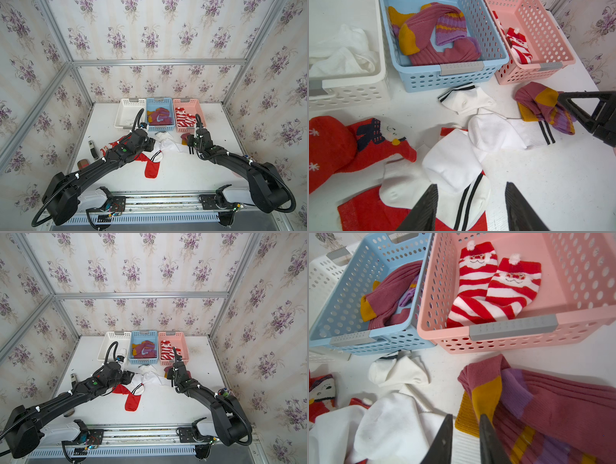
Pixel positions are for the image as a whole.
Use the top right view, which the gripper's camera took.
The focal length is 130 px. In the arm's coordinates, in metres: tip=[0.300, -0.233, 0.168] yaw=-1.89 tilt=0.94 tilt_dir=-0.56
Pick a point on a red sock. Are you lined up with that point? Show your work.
Red sock: at (325, 145)
Going straight down, the gripper lands at: (447, 185)
Offset right in the image: about -0.166 m
Offset up in the image: about 0.047 m
Image right, in the arm's axes = (cos(yaw), sin(yaw)) = (cos(-1.89), sin(-1.89)) = (-0.314, -0.949)
Image up, in the arm's axes = (-sin(yaw), cos(yaw)) = (0.949, -0.314)
Move = offset right * image right + offset up * image up = -0.166 * (-0.314, -0.949) + 0.047 * (0.949, -0.314) = (0.097, 0.143) m
Target = tip + move = (0.300, -0.233) + (0.097, 0.143) = (0.397, -0.090) m
Distance to move = sqrt(0.097^2 + 0.143^2) = 0.173 m
Lined up (within 0.02 m)? 0.173 >= 0.02, so no
